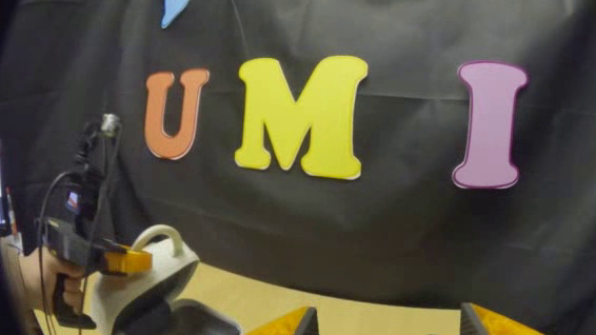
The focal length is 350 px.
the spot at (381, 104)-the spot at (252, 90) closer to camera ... The spot at (381, 104).
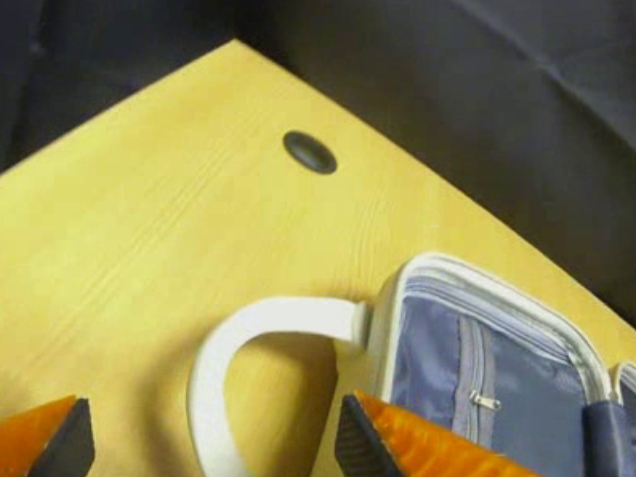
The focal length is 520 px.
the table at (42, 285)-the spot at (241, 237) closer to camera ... The table at (42, 285).
